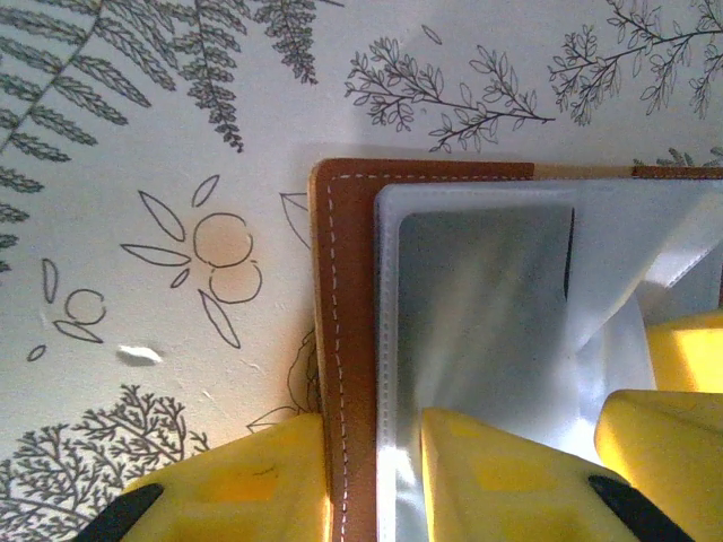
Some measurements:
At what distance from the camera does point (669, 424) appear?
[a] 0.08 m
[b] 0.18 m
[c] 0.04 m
a
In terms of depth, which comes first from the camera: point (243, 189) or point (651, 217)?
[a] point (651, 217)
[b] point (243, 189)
b
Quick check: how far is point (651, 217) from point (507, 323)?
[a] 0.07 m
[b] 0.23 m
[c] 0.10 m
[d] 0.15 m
a
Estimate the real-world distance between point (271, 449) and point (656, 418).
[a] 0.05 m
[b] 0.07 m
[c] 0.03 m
b
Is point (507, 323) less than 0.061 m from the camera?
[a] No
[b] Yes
a
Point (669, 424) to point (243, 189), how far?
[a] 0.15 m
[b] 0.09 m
b
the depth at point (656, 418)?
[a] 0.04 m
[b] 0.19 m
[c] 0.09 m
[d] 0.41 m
c
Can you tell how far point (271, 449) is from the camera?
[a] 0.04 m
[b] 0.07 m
b
